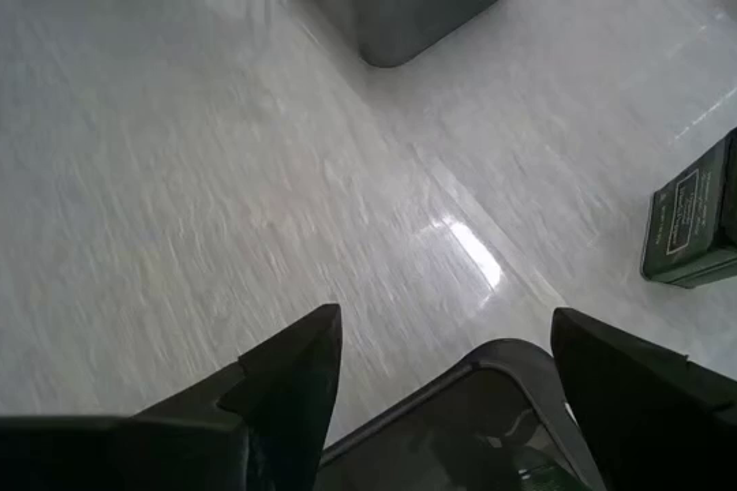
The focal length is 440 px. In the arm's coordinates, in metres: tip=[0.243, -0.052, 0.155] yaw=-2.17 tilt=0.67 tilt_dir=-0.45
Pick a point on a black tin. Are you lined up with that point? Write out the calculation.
Black tin: pixel (722, 205)
Where the gripper would land if it went straight down: (457, 357)
Gap right in the image ≈ 0.118 m
Gap up in the image ≈ 0.060 m
Image right, in the arm's axes = (cos(yaw), sin(yaw)) = (cos(-2.17), sin(-2.17)) = (-0.564, -0.826)
Image up, in the arm's axes = (-sin(yaw), cos(yaw)) = (0.826, -0.564)
Move = gap right × image right + gap up × image up = 0.118 × (-0.564, -0.826) + 0.060 × (0.826, -0.564) = (-0.017, -0.131) m
Goal = tip + move = (0.243, -0.052) + (-0.017, -0.131) = (0.226, -0.183) m
Length of the move = √((-0.017)² + (-0.131)²) = 0.132 m
Lined up (within 0.02 m)? 0.132 ≥ 0.02, so no
